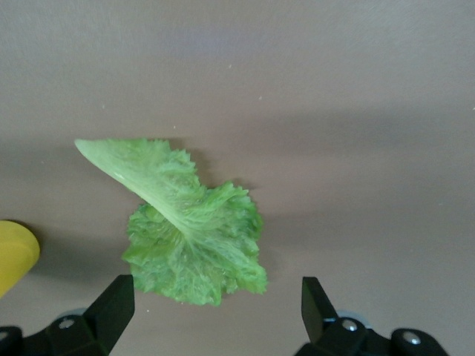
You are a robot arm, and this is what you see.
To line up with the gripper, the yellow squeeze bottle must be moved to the right in this image.
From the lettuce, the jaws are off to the right as seen in the photo.
